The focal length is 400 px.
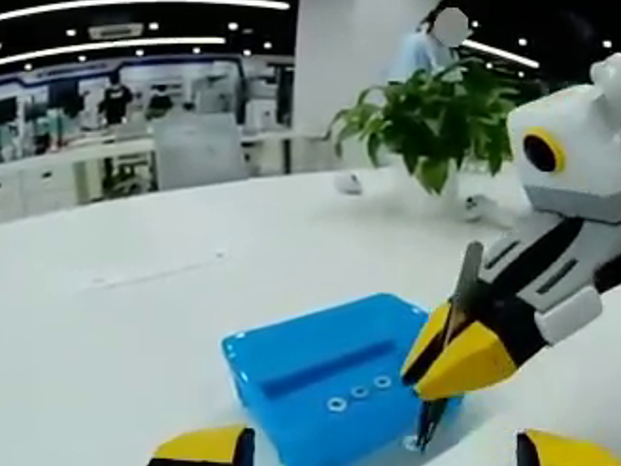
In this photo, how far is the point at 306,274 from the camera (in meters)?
0.547

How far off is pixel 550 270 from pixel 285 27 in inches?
216.32

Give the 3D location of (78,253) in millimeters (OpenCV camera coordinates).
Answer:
(-422, 34, 631)

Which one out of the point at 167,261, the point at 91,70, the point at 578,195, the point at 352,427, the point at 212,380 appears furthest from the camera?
the point at 91,70

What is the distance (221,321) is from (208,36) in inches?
209.33

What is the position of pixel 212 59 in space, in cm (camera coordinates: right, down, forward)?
(-139.4, -228.3, 488.3)

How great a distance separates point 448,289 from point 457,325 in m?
0.325

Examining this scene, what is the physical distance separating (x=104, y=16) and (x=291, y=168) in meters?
3.574

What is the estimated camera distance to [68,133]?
432.5cm

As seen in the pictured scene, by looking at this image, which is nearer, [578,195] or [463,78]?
[578,195]

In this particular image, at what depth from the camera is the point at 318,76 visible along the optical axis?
3284mm

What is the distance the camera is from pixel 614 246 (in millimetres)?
147

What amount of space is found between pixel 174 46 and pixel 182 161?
3947 mm

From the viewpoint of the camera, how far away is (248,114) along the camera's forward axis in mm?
3408

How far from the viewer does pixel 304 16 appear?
11.211ft

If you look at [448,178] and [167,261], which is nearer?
[167,261]

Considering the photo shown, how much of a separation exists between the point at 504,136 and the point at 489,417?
0.603 m

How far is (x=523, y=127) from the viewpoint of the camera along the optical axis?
0.176 m

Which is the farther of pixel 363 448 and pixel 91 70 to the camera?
pixel 91 70

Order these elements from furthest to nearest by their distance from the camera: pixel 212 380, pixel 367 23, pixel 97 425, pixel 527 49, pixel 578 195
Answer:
pixel 527 49
pixel 367 23
pixel 212 380
pixel 97 425
pixel 578 195

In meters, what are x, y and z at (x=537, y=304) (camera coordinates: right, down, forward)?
(0.101, 0.033, 0.157)

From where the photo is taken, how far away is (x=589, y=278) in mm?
145

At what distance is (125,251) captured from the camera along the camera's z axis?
64.3cm
